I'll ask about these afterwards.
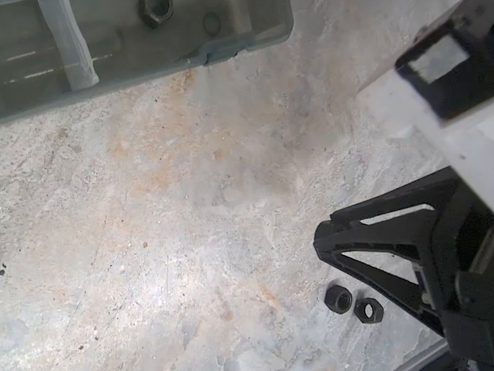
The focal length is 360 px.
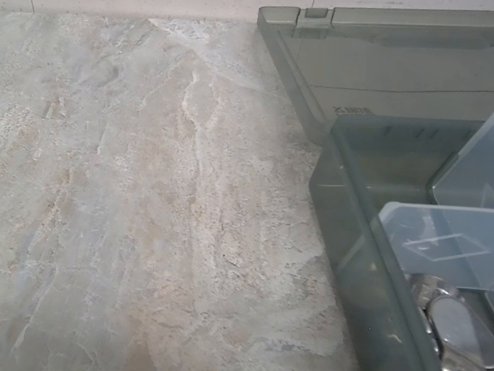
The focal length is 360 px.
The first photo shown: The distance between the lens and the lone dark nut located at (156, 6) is 24.6 cm.
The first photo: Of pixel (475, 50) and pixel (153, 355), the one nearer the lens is pixel (475, 50).
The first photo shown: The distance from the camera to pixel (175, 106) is 26.5 cm.
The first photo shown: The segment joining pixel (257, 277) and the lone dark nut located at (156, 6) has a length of 21.5 cm.
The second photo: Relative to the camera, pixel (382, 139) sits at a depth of 22.8 cm.
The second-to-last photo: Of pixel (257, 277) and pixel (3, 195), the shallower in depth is pixel (3, 195).
